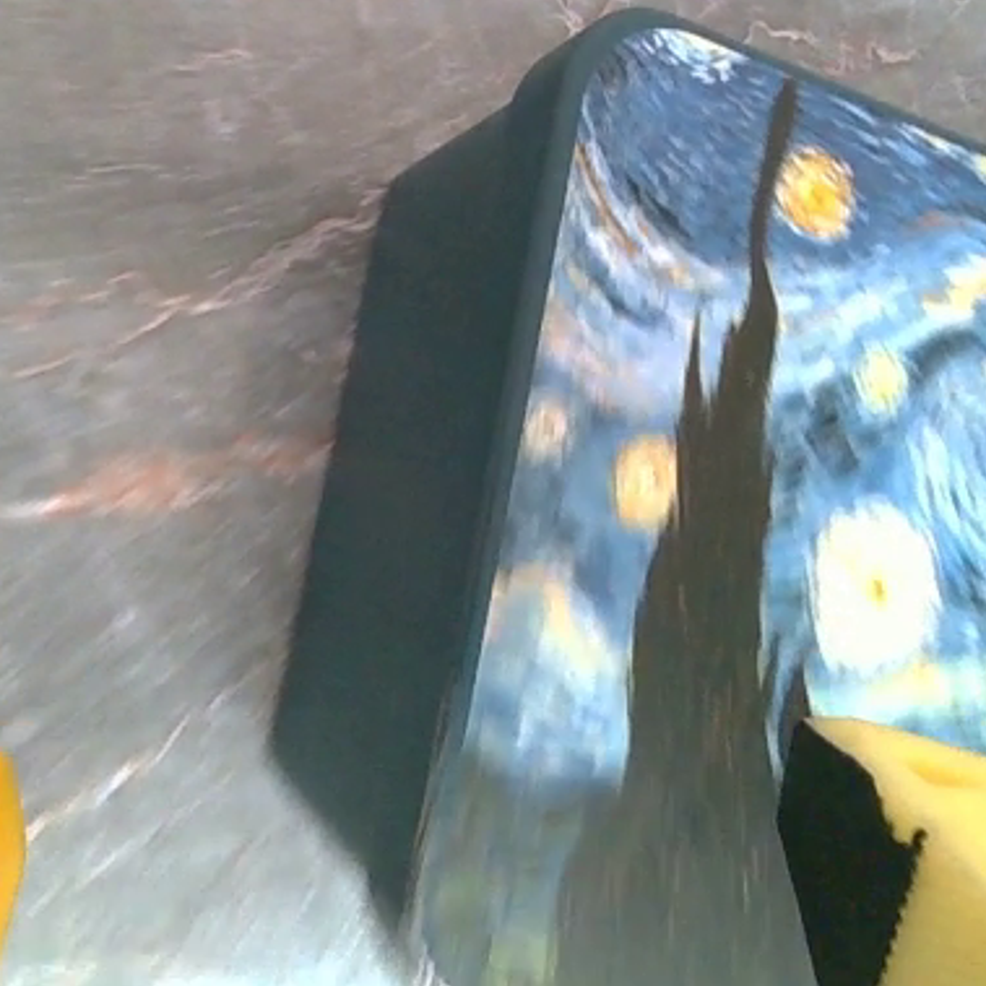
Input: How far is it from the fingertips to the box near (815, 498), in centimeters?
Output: ~7.4 centimeters.
